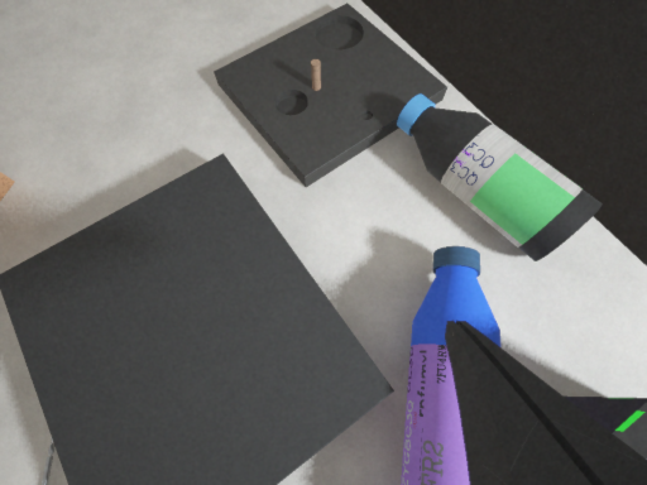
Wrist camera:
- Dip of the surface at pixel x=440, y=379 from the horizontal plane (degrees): 33°
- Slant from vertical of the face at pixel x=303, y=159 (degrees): 90°
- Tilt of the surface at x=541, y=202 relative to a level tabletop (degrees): 29°
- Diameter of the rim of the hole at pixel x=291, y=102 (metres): 0.029 m
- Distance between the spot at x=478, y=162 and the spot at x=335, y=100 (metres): 0.136 m
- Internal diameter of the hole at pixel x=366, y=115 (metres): 0.010 m
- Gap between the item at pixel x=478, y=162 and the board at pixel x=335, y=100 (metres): 0.006 m
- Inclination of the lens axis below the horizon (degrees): 67°
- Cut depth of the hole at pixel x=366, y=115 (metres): 0.003 m
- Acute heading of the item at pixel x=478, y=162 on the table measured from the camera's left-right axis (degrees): 49°
